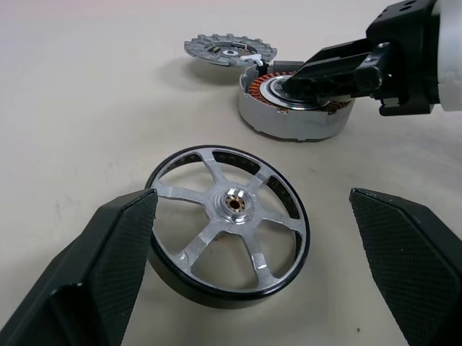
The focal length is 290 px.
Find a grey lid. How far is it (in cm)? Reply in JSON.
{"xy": [220, 50], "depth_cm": 28.2}
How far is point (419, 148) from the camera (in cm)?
21.0
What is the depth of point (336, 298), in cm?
12.3
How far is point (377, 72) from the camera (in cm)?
13.0
